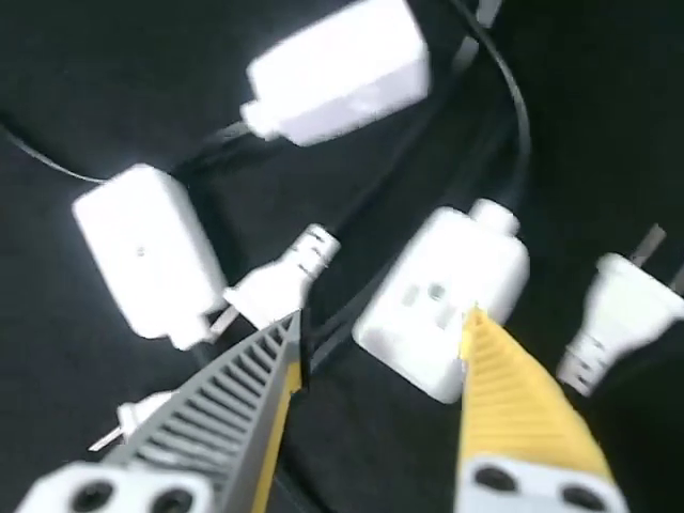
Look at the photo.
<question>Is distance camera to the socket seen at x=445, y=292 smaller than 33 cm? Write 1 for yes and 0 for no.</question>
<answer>1</answer>
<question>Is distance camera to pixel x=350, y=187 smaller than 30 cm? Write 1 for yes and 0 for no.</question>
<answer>1</answer>
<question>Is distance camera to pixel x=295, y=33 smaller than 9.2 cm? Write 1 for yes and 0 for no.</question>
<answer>0</answer>
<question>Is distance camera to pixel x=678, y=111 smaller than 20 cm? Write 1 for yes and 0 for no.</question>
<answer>1</answer>
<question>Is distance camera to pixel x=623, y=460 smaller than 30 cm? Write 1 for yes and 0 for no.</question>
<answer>1</answer>
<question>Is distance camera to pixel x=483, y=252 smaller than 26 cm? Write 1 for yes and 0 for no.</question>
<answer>1</answer>
